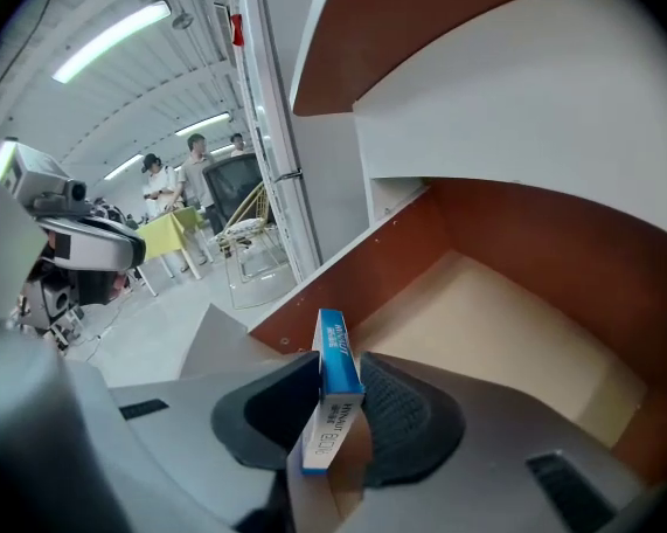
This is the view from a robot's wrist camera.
Input: Distance from point (327, 122) to point (234, 319) (cm)? Leave out the unit.
Output: 53.5
Input: Do you think point (207, 185) or point (327, 122) is closer to the camera?
Output: point (327, 122)
Input: Please estimate how far point (463, 313) lies from point (233, 333). In cm, please. Leave out the unit.
Output: 26.1
Input: Now determine: point (348, 108) or point (317, 184), which is farther from the camera?
Output: point (317, 184)
Input: what is distance of point (463, 313) to the camera
In cm, please. Leave out the unit.
Output: 15.7
Input: Depth of point (233, 333) from the viewer (cm)? Leave out the unit.
Output: 18.8
Input: Depth estimate for point (234, 319), please. In cm, please. Leave out the unit.
Output: 20.3
